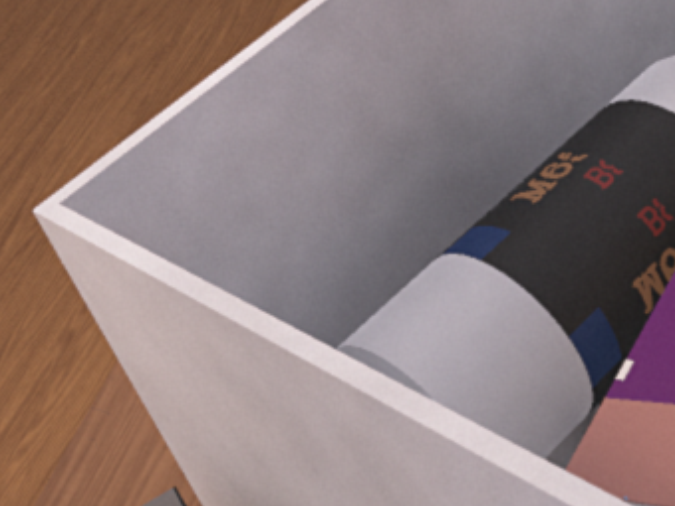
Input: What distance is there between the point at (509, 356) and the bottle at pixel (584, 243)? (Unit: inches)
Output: The distance of the point at (509, 356) from the bottle at pixel (584, 243) is about 1.6 inches.
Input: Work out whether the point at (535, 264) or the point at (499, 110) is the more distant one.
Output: As for the point at (535, 264) and the point at (499, 110), the farther away is the point at (499, 110).
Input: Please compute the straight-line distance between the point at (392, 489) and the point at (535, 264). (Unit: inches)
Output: From the point at (392, 489) to the point at (535, 264) it is 4.0 inches.
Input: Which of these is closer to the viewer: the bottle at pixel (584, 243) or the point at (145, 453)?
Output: Out of the bottle at pixel (584, 243) and the point at (145, 453), closest to the camera is the bottle at pixel (584, 243).
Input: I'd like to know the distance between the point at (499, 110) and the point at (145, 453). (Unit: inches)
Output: The direct distance between the point at (499, 110) and the point at (145, 453) works out to 6.3 inches.
